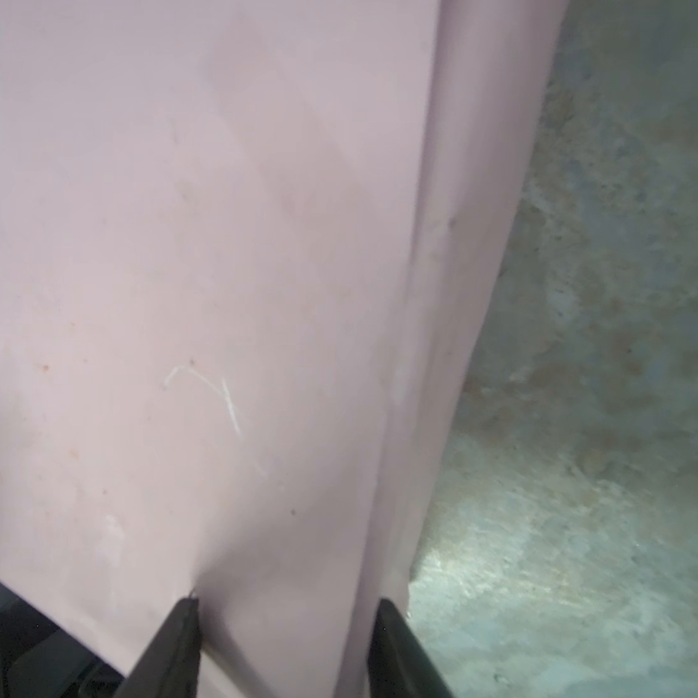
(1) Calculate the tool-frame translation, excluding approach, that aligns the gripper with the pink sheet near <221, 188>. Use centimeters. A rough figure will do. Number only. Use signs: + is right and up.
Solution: (-1, 8)
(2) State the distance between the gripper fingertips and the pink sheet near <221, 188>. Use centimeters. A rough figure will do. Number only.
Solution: 9
